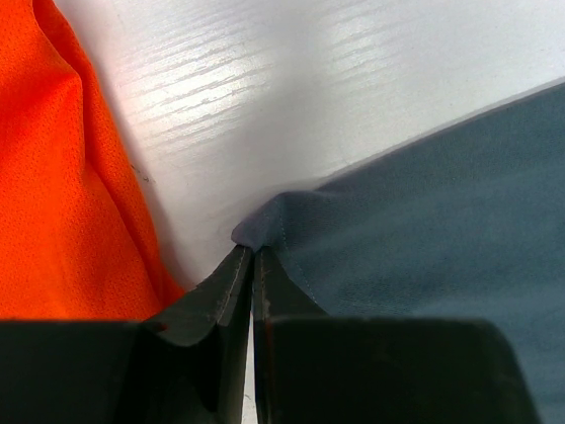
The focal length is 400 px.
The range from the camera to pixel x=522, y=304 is 6 in.
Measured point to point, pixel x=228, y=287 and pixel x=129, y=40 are 3 in apart.
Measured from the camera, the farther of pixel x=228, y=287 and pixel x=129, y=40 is pixel x=129, y=40.
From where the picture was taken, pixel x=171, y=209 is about 6 in away.
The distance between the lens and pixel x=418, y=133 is 5 in.
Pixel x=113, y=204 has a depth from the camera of 5 in.
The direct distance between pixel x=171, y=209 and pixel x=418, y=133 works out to 4 in.
